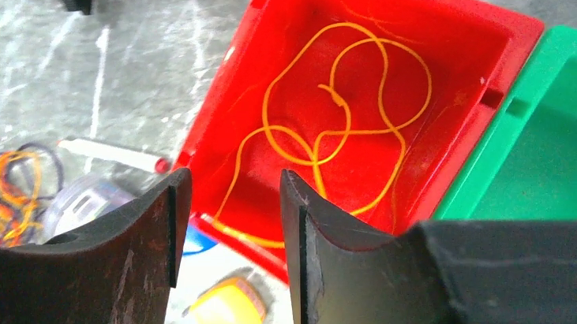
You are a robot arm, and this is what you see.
(1) gripper pushed 5.6cm where it points... still short of the green bin at pixel x=515, y=183?
Solution: Nope.
(2) What's the horizontal offset of the green bin at pixel x=515, y=183 from the tool tip in this view? Answer in a sentence.
Solution: The left/right displacement of the green bin at pixel x=515, y=183 relative to the tool tip is 16cm right.
